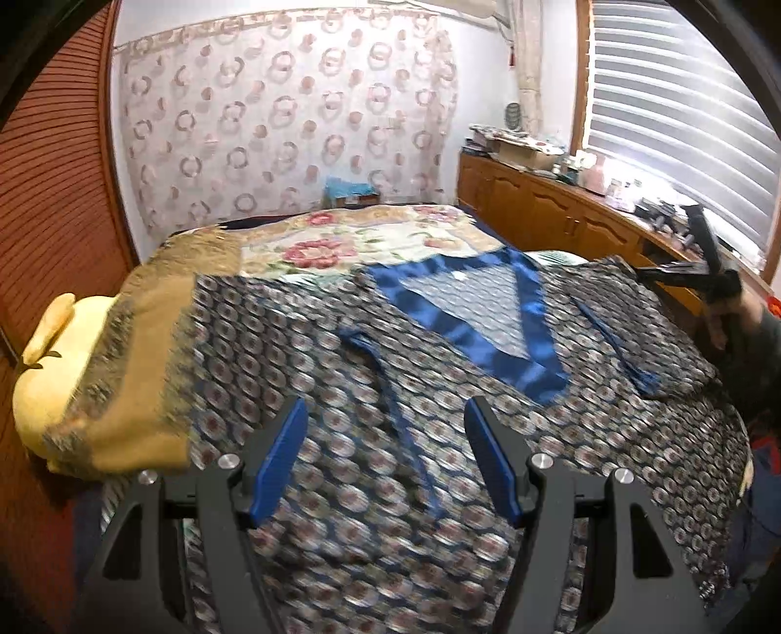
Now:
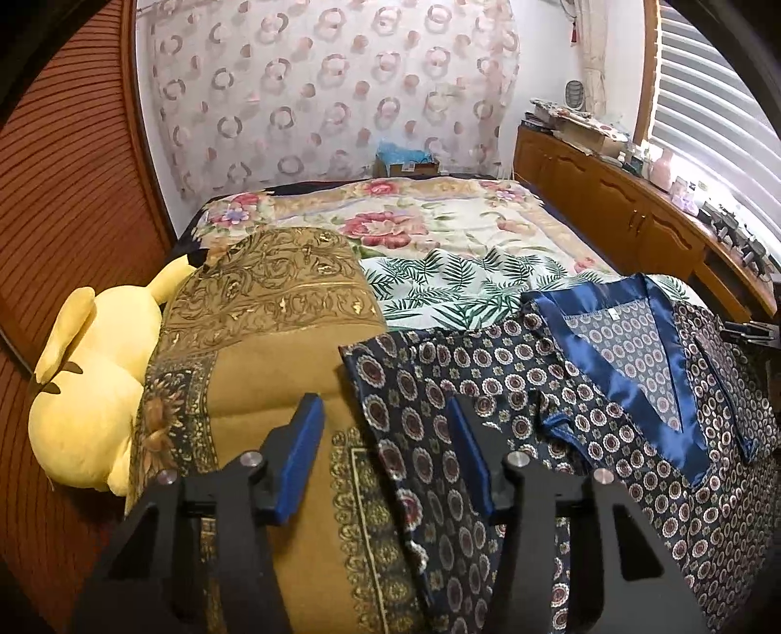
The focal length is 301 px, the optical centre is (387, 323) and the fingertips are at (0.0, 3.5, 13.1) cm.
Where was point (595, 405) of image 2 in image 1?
[409, 332]
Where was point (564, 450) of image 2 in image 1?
[362, 356]
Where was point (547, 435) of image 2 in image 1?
[345, 343]
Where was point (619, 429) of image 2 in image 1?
[432, 350]
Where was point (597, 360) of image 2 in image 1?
[422, 304]
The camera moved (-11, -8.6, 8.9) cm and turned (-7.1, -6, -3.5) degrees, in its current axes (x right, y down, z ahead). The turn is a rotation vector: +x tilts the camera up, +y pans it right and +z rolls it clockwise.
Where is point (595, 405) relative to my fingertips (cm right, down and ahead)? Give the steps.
In image 1: (409, 332)
Lens distortion: too large to triangulate
Depth ~ 18.2 cm
Right of the camera ~ 15.8 cm
Down from the camera ~ 6.2 cm
From the fingertips = (right, down, depth) - fingertips = (15.8, 6.2, 18.2) - (0.0, 3.5, 13.1) = (15.8, 2.7, 5.1) cm
Between the fingers? no
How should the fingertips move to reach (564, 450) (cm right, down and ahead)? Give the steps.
In image 1: (362, 356)
Lens distortion: too large to triangulate
Depth ~ 15.8 cm
Right of the camera ~ 11.5 cm
Down from the camera ~ 8.3 cm
From the fingertips = (right, down, depth) - fingertips = (11.5, 8.3, 15.8) - (0.0, 3.5, 13.1) = (11.5, 4.8, 2.7) cm
Between the fingers? no
